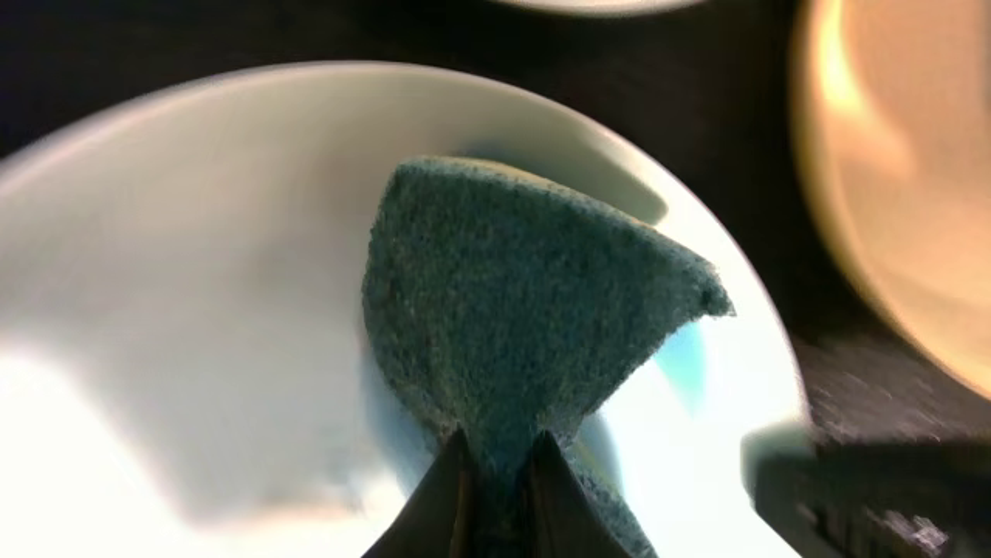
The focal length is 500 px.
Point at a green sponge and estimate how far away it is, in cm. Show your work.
Location: (528, 292)
Edge pixels: (386, 193), (601, 402)
Size in the image = √((601 - 386)² + (402 - 193)²) = 300 px
Actual size ≈ 5.4 cm
Distance = focal length × actual size / size in the image = 500 × 5.4 / 300 = 9.0 cm
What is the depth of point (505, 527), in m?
0.08
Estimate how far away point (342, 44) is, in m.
0.10
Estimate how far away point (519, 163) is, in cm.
10.6
